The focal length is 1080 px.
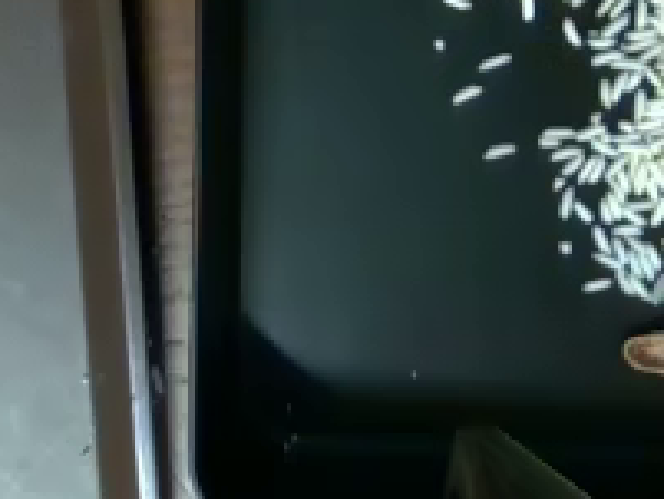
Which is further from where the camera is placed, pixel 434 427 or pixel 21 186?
pixel 434 427

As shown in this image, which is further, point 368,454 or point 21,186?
point 368,454

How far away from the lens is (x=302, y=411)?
10.07 inches

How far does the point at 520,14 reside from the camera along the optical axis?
0.772 feet

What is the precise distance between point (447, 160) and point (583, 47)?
3.6 cm

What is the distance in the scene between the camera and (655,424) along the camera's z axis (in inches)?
10.43

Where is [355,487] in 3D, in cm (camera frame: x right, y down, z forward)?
(0.4, 5.2, 25.1)

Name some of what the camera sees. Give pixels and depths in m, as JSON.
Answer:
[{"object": "black tray", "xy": [384, 365], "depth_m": 0.255}]

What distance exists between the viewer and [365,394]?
25.6 centimetres

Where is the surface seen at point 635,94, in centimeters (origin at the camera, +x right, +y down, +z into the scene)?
(6.3, -3.4, 24.2)

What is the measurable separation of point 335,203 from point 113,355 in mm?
61

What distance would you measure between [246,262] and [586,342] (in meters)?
0.077

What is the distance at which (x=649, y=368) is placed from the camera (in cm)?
26.1

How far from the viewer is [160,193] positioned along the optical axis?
0.780 ft

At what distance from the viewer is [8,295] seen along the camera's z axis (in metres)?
0.240

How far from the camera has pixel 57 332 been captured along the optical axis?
0.244 metres

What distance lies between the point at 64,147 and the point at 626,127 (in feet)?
0.396
